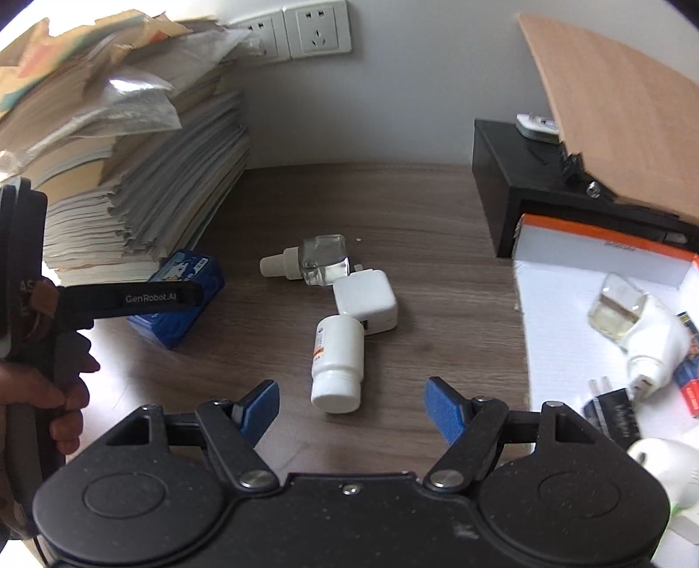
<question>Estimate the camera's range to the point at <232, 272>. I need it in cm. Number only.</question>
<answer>30.2</answer>
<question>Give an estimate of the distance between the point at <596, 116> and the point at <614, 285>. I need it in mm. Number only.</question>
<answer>179</answer>
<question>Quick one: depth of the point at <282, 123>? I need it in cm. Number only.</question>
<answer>42.3</answer>
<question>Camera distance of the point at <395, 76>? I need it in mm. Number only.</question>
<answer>346</answer>
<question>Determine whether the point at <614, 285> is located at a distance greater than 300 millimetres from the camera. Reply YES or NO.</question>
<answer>NO</answer>
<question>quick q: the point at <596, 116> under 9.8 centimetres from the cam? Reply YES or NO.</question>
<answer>NO</answer>
